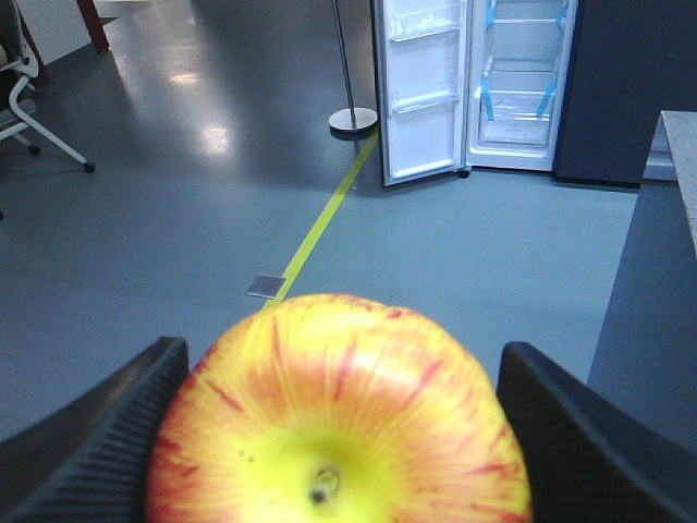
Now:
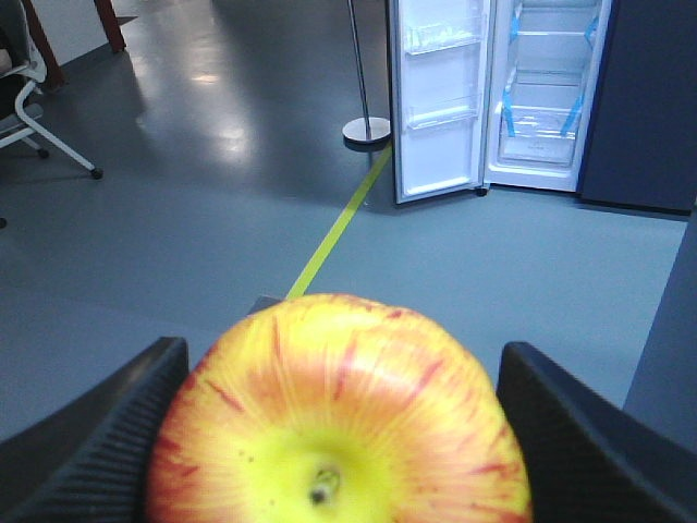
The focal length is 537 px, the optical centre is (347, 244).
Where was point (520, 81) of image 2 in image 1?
[496, 68]
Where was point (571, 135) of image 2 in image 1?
[546, 117]
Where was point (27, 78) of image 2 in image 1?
[21, 74]
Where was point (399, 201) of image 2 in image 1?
[386, 183]
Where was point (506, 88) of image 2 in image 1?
[485, 74]
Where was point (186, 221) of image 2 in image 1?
[181, 209]
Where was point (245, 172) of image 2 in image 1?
[235, 162]
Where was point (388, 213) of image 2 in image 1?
[376, 195]
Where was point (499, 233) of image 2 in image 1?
[481, 211]
